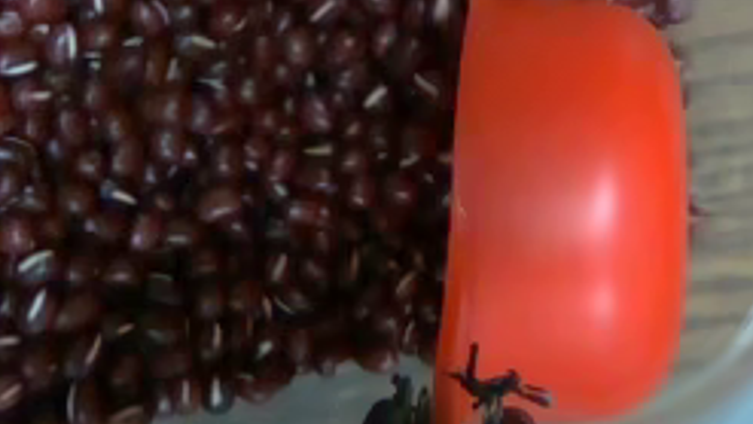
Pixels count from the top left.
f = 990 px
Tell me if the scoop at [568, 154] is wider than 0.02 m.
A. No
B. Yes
B
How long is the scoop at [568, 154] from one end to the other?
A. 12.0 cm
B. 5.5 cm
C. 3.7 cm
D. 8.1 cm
B
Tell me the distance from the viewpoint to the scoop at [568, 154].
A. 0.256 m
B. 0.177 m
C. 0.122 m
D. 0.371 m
C
